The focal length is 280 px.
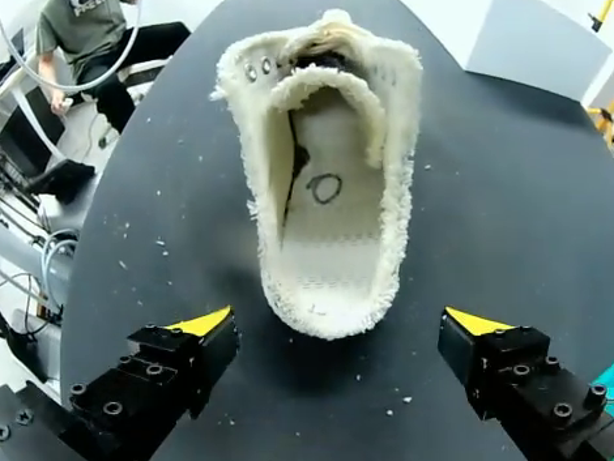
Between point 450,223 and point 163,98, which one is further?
point 163,98

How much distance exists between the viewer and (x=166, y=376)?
0.206 feet

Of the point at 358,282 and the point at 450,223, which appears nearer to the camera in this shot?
the point at 358,282

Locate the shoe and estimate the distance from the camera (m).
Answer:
(328, 196), 0.176 m

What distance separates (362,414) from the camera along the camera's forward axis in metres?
0.130

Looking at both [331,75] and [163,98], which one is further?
[163,98]

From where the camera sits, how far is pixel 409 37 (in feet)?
1.003

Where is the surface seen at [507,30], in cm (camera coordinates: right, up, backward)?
(23.5, 24.5, -20.1)

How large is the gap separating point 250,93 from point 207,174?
0.097 metres

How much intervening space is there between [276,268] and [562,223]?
253 millimetres

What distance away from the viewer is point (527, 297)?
0.150 meters

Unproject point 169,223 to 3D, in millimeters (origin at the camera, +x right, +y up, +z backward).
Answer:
(-101, 4, -185)

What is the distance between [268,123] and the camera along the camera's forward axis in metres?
0.138

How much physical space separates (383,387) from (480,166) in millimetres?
193

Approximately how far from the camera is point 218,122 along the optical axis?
0.746 ft

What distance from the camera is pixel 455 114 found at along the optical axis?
9.05 inches

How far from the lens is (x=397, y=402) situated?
0.131 metres

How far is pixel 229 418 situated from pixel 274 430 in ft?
0.090
